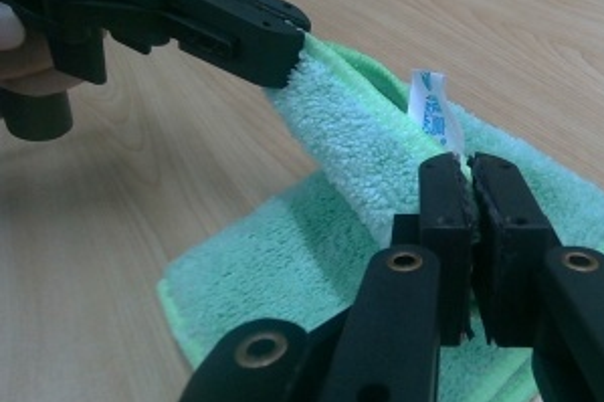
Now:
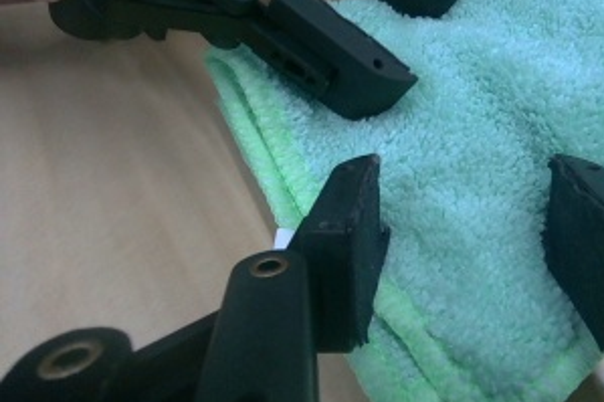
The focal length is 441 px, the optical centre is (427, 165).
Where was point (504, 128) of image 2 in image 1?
hidden
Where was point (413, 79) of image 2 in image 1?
moved
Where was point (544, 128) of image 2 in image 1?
hidden
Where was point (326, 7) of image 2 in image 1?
moved
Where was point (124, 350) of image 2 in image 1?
on the gripper
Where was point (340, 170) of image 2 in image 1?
on the gripper
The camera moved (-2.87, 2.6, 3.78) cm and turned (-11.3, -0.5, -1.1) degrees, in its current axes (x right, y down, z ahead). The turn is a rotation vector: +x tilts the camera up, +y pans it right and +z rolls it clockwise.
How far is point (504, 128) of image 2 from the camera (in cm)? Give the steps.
In image 1: hidden, so can't triangulate
Depth ≈ 10.2 cm
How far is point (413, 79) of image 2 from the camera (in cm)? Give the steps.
In image 1: it moved, so can't triangulate
Depth ≈ 10.0 cm
